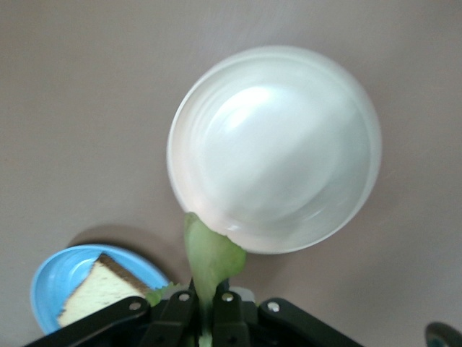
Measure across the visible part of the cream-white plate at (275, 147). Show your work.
Actual span ≈ 19.9 cm
Edge pixels: (187, 93), (365, 201)
Span in pixels = √((365 − 187)² + (201 − 93)²) = 208 px
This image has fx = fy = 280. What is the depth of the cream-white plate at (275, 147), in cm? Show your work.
Depth = focal length × actual span ÷ span in pixels = 280 × 19.9 ÷ 208 = 26.8 cm
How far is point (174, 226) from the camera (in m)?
0.331
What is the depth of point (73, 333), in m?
0.094
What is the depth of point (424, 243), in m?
0.302
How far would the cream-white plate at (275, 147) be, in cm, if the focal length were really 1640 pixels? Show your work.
Depth = focal length × actual span ÷ span in pixels = 1640 × 19.9 ÷ 208 = 156.9 cm
